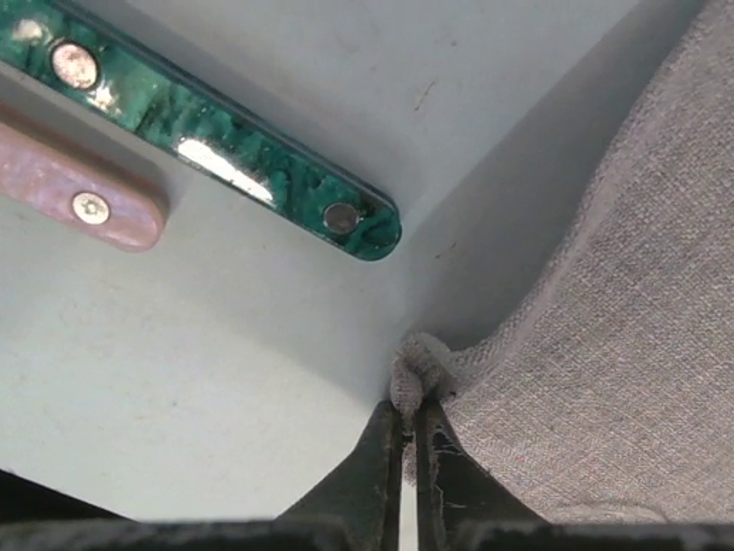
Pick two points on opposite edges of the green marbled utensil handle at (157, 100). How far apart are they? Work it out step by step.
Real size ≈ 1.3 cm
Edge pixels: (138, 136), (176, 68)
Size in pixels = sqrt((176 - 138)^2 + (136 - 68)^2) = 78 px
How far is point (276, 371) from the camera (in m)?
0.141
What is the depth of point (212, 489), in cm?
16.5
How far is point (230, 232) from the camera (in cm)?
11.8
